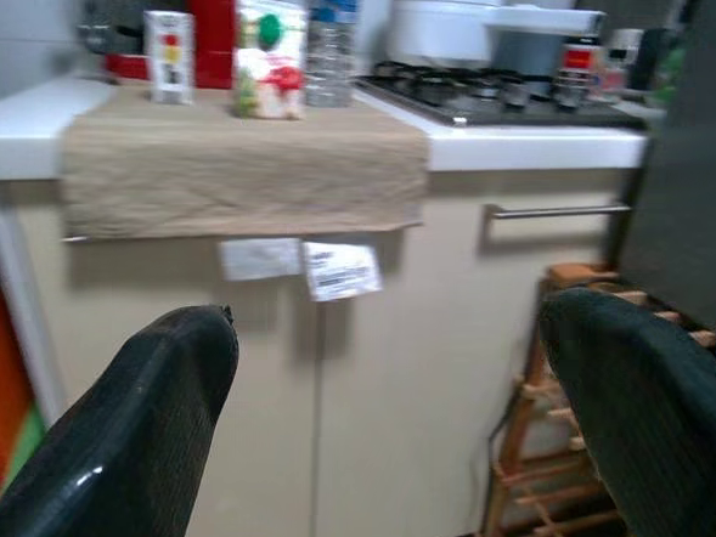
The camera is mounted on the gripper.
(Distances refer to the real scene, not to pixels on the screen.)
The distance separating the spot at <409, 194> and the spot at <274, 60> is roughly 7.4 inches.
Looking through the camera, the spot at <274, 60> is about 19.0 inches away.
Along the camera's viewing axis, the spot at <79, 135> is 15.5 inches out.
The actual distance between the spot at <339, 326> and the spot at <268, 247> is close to 6.3 inches.
